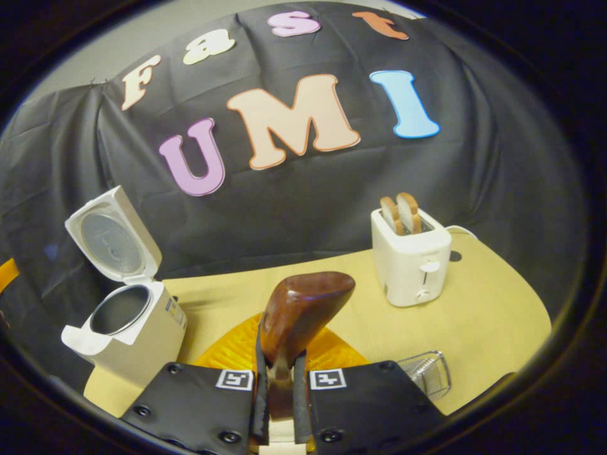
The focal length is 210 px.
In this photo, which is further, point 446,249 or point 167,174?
point 167,174

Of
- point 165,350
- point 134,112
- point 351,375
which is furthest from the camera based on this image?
point 134,112

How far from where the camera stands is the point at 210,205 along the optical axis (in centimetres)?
67.7

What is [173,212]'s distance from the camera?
0.656 meters

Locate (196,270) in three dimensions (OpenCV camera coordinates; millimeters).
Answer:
(-452, 208, 765)

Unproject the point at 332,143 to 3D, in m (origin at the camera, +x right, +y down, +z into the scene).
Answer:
(0.098, -0.304, 0.598)

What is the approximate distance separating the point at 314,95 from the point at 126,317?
0.847 m

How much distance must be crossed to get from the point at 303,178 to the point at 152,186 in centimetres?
56.9

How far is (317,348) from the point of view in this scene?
3.65 inches

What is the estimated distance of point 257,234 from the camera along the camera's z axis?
2.416ft

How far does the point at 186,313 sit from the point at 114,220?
0.366 meters

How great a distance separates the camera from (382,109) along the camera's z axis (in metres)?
0.530

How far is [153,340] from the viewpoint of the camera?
0.752 feet

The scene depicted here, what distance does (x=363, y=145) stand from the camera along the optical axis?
58.9 cm

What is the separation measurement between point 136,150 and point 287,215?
673 mm

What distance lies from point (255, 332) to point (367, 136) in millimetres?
667

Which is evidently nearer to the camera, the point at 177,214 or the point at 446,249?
the point at 446,249

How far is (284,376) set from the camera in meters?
0.081

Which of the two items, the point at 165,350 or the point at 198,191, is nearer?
the point at 165,350

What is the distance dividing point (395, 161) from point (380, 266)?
0.388m

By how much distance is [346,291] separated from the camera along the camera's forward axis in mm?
76

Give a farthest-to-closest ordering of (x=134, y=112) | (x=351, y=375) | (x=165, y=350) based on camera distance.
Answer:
(x=134, y=112) > (x=165, y=350) > (x=351, y=375)

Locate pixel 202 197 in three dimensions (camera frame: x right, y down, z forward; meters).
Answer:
(-0.363, -0.126, 0.660)
